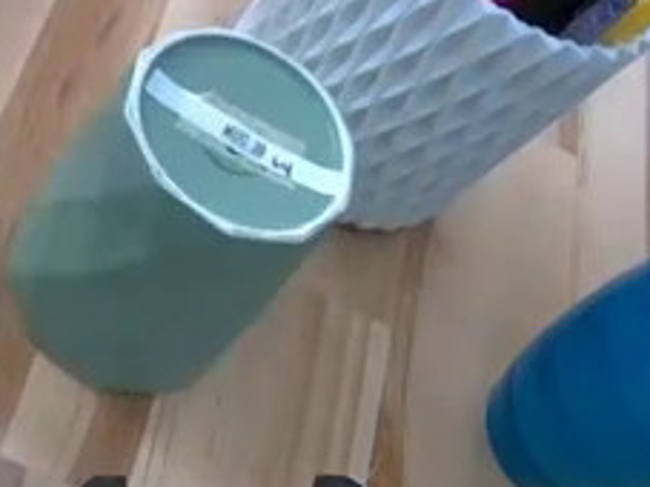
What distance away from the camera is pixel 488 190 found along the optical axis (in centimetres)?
46.2

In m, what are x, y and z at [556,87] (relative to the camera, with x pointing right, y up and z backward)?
(0.073, 0.050, -0.330)

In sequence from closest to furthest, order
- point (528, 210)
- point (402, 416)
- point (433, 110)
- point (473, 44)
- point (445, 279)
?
point (473, 44)
point (433, 110)
point (402, 416)
point (445, 279)
point (528, 210)

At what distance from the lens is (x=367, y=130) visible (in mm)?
351

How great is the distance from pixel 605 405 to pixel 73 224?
0.622 ft

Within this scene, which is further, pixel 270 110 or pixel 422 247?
pixel 422 247

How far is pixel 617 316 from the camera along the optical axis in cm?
33.8

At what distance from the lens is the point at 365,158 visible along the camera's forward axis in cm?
36.2

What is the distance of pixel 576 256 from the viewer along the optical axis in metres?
0.473

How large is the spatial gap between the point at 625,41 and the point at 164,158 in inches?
6.45

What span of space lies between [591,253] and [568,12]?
18.5cm

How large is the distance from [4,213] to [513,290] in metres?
0.232

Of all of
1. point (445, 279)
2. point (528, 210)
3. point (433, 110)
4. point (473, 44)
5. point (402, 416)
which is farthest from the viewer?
point (528, 210)

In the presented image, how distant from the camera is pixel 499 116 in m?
0.340

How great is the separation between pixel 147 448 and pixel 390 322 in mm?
126

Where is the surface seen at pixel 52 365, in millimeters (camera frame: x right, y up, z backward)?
(-92, -41, -303)

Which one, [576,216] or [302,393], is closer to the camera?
[302,393]

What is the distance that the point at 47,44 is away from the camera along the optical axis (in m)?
0.367

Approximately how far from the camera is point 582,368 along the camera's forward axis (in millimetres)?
343

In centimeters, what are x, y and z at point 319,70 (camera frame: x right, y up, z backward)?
(-0.4, 6.1, -34.8)

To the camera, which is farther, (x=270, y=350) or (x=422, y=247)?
(x=422, y=247)

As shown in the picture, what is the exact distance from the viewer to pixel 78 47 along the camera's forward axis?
1.229 feet

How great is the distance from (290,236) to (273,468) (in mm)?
115
